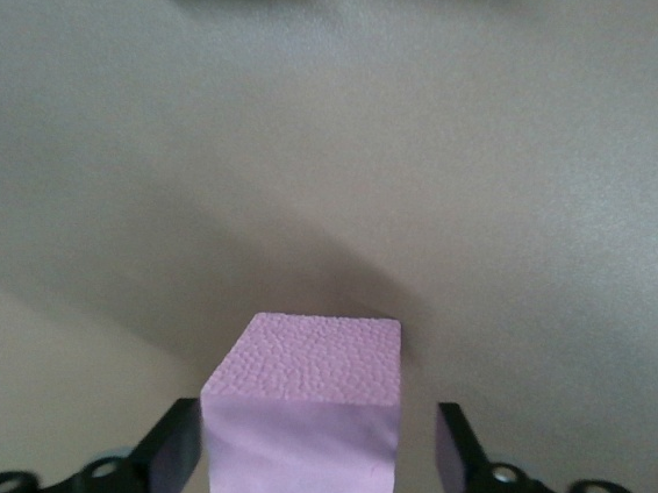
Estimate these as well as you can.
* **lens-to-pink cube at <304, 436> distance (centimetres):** 13.2
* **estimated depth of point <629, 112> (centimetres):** 15.1
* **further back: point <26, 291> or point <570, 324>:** point <26, 291>
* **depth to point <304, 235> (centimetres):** 17.8
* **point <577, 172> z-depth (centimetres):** 15.8
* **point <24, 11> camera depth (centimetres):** 17.3
